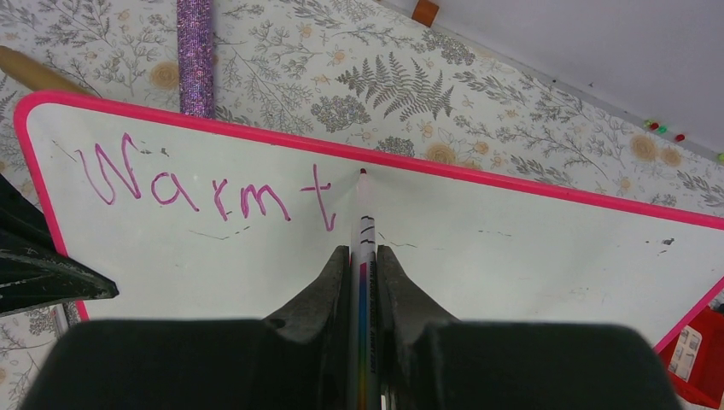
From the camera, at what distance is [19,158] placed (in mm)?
412

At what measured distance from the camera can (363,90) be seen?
18.95 inches

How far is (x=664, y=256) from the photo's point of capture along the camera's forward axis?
0.706 ft

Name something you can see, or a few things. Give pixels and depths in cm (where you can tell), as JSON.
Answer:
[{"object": "purple glitter rod", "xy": [195, 51], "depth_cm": 43.5}, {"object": "whiteboard", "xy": [530, 248], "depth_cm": 21.4}, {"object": "red box", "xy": [695, 350], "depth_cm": 42.9}, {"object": "marker", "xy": [364, 217]}]

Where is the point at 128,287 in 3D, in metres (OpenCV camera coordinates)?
(-0.168, 0.055, 0.258)

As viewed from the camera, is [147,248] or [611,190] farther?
[611,190]

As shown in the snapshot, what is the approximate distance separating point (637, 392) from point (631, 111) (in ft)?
2.103

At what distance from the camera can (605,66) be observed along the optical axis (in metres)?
0.492

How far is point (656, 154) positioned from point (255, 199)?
554 mm

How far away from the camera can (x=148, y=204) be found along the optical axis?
220mm

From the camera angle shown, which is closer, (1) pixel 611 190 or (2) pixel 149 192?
(2) pixel 149 192

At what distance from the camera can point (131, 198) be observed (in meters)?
0.219

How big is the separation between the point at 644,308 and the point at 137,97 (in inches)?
21.40

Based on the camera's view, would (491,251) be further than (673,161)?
No

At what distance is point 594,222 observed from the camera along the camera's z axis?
0.667 ft

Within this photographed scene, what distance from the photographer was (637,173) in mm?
493

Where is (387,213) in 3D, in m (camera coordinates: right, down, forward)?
(0.012, 0.003, 0.204)

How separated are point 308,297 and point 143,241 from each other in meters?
0.195
